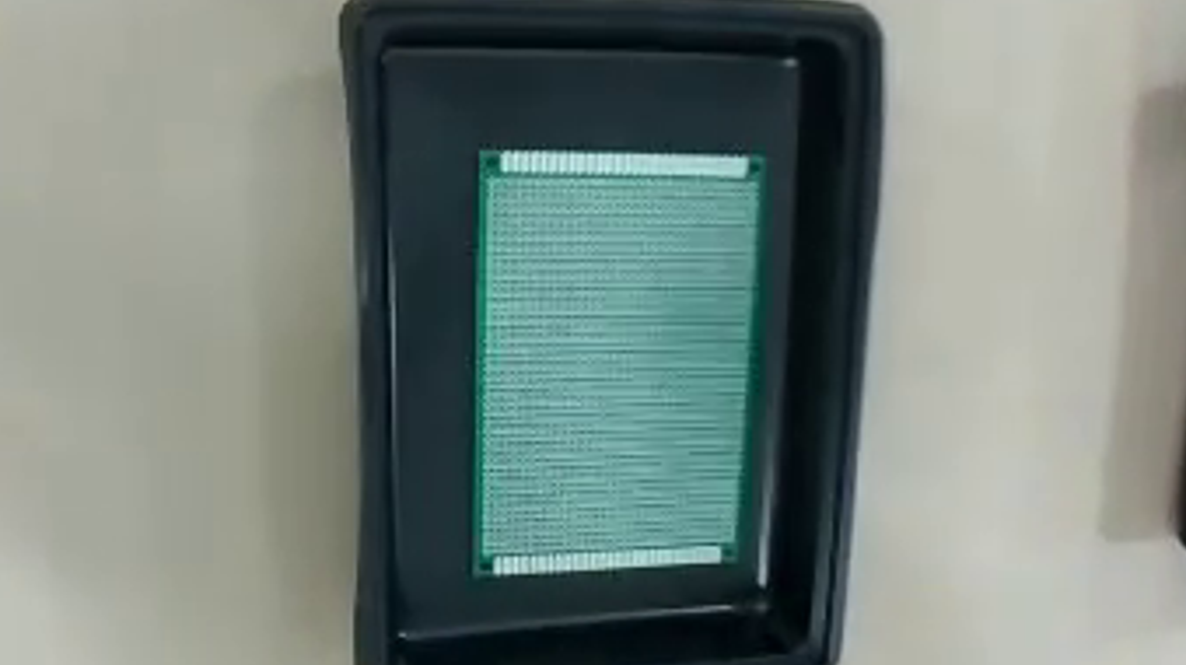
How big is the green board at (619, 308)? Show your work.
Physical size ≈ 11.8 cm
Opposite edges: (614, 567), (623, 154)
Size in the image = √((623 - 614)² + (567 - 154)²) = 413 px
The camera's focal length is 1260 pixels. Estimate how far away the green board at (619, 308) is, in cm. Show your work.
Distance from the camera = focal length × physical size / size in the image = 1260 × 11.8 / 413 = 36.0 cm
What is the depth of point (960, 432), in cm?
37.5
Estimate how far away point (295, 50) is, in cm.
30.7
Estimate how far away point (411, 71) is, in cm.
31.2
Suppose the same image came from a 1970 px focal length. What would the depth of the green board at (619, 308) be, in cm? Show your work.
Distance from the camera = focal length × physical size / size in the image = 1970 × 11.8 / 413 = 56.3 cm
